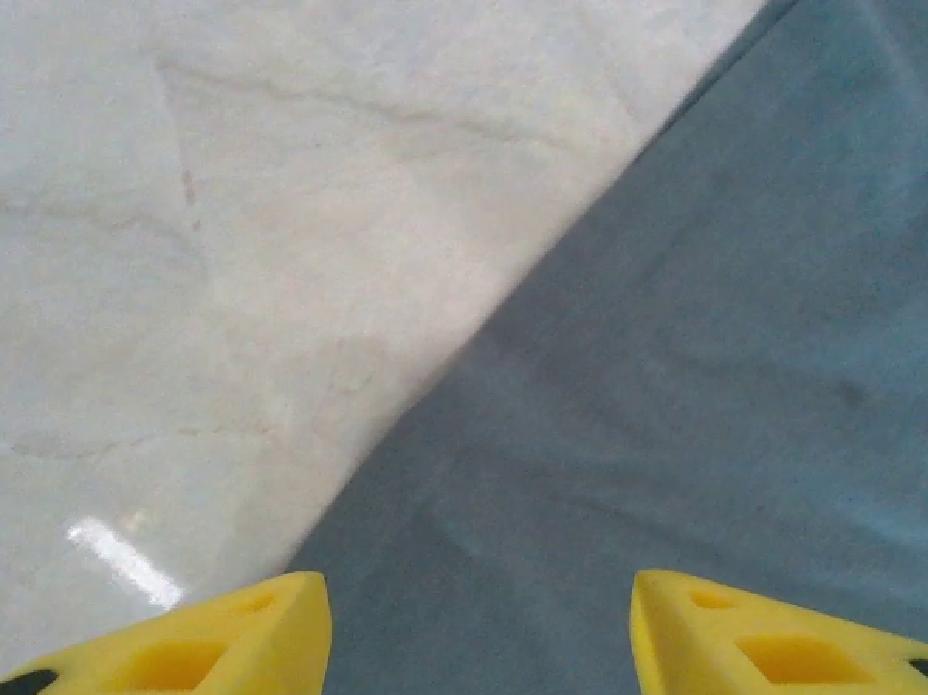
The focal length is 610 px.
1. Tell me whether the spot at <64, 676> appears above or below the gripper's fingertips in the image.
In the image, the spot at <64, 676> is below the gripper's fingertips.
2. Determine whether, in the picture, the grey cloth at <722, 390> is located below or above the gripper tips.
In the picture, the grey cloth at <722, 390> is above the gripper tips.
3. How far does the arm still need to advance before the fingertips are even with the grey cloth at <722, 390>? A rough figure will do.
I'd say 12 cm.
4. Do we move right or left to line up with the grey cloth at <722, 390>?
My answer: right.
